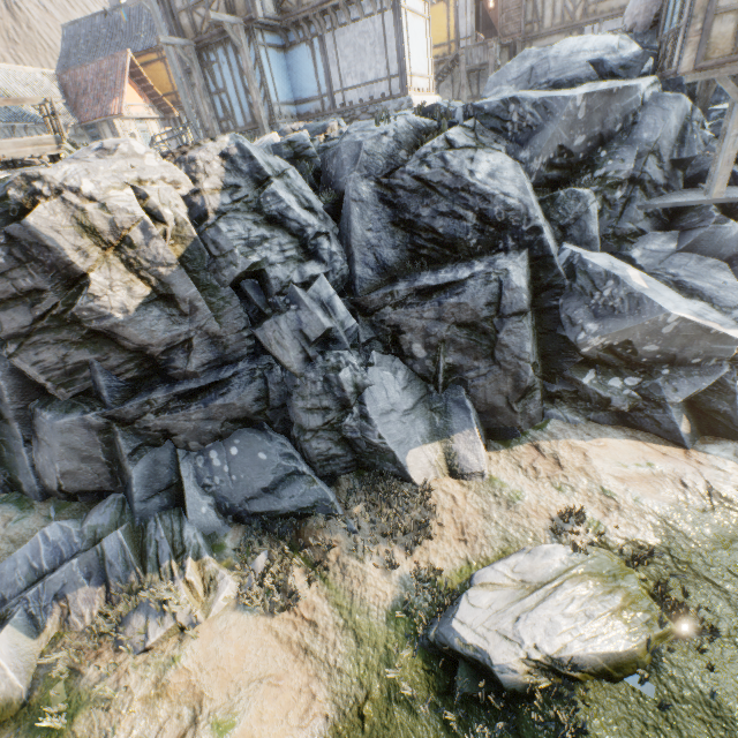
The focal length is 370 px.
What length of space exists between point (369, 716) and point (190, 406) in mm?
6766

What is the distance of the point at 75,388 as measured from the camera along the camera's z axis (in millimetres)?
8156

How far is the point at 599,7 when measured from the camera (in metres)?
17.0

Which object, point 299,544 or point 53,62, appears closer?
point 299,544

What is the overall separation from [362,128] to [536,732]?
12373 millimetres

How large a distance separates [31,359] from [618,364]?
14356mm

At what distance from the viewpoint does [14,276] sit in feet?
22.7

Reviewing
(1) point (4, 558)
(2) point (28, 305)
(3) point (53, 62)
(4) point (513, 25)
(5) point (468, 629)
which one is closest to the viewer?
(5) point (468, 629)

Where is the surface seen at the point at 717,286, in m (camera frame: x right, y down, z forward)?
(10.02, -2.37, 10.60)

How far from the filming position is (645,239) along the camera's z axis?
37.4 ft

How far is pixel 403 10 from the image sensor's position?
1233 centimetres

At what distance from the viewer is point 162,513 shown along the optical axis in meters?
8.66

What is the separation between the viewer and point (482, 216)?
9133mm

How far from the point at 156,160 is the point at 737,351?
48.6 ft

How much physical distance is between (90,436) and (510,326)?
395 inches

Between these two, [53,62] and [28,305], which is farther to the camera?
[53,62]

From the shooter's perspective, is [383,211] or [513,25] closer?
[383,211]

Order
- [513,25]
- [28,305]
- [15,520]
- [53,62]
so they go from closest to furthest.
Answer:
[28,305] → [15,520] → [513,25] → [53,62]

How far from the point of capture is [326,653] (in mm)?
6562

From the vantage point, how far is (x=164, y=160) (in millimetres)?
7523

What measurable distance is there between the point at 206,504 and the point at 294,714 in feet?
14.8

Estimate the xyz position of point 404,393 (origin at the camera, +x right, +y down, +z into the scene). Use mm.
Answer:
(886, 625, 9297)

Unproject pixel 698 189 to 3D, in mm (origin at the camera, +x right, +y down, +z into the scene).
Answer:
(10128, -5516, 11352)
